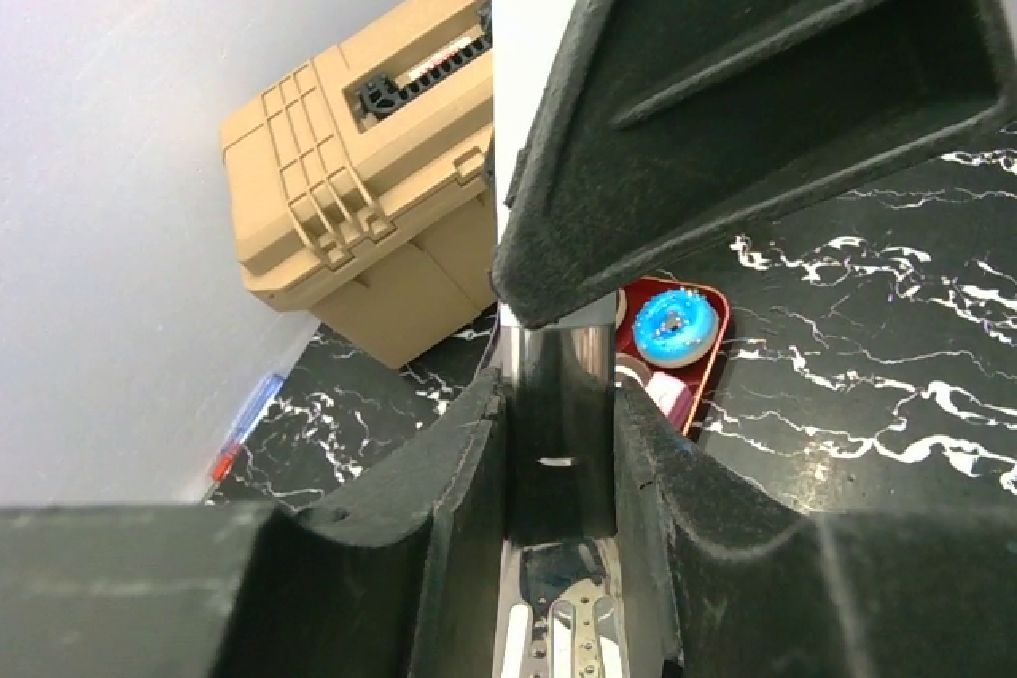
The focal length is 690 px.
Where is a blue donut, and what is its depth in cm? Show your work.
Pixel: (675, 323)
Edge pixels: (637, 347), (714, 309)
Size in pixels = sqrt((714 - 637)^2 + (347 - 309)^2) = 86 px
Physical size ≈ 6.8 cm
Distance from the camera = focal length * physical size / size in pixels = 690 * 6.8 / 86 = 54.6 cm
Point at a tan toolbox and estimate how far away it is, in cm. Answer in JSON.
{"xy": [357, 145], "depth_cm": 52.0}
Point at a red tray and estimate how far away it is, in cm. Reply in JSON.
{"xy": [689, 371], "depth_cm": 55.2}
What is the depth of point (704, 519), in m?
0.07
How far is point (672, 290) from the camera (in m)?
0.57
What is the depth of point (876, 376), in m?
0.50
